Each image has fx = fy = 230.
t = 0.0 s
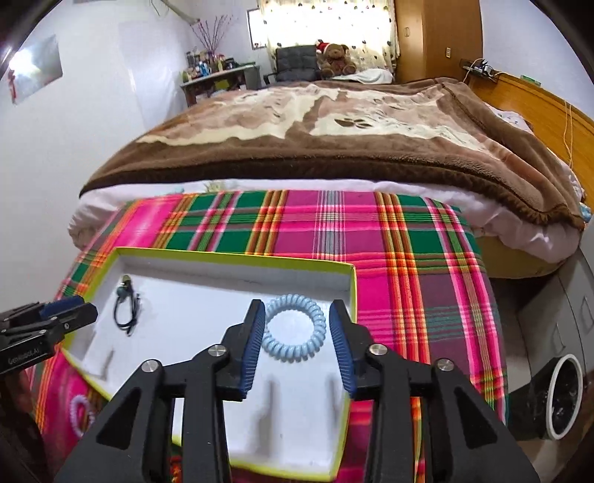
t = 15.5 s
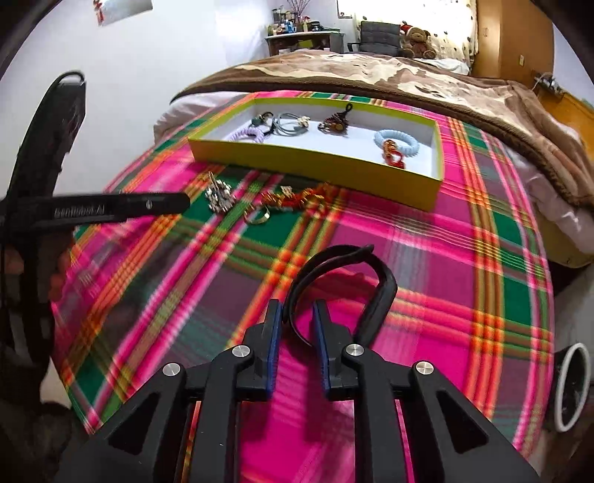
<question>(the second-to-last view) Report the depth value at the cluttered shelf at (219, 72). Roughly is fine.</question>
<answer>65 inches</answer>
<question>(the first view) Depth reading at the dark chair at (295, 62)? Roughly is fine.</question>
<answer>66 inches</answer>
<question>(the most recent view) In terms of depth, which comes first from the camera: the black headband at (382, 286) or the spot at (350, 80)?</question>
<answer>The black headband at (382, 286)</answer>
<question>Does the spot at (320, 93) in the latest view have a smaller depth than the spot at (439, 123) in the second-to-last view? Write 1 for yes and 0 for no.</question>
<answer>1</answer>
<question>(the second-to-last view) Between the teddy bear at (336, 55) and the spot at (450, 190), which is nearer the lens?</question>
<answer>The spot at (450, 190)</answer>
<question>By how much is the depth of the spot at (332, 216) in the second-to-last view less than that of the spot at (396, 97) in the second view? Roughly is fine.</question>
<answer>6 inches</answer>
